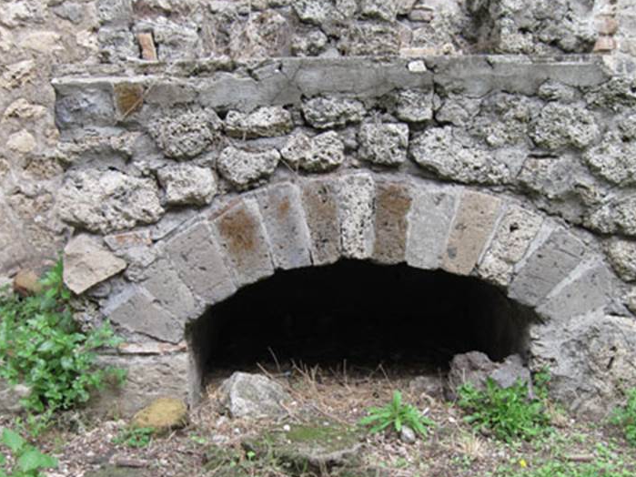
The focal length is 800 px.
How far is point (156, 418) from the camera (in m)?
3.29
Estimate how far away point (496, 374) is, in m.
3.60
